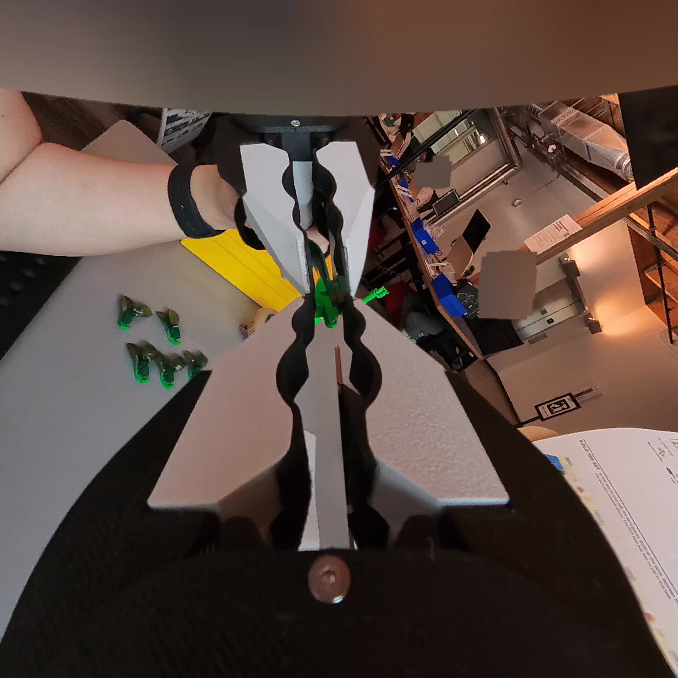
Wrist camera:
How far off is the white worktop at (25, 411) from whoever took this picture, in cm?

31.0 cm

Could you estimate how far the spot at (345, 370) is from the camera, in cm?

84.0 cm

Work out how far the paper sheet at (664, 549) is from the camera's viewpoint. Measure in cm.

42.2 cm

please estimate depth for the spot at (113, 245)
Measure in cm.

34.8 cm

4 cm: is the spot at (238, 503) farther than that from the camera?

Yep

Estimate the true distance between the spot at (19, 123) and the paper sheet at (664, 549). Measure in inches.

30.4 in

